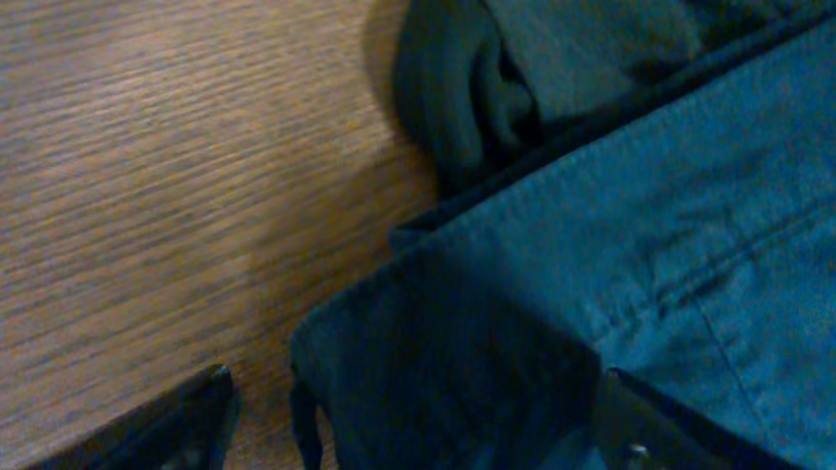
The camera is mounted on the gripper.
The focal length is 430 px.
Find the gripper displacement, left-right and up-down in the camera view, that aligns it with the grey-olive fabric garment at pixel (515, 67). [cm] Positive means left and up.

[-2, +7]

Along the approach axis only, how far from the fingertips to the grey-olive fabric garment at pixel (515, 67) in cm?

4

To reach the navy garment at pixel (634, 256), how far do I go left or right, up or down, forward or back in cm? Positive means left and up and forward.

[-5, +3, +2]

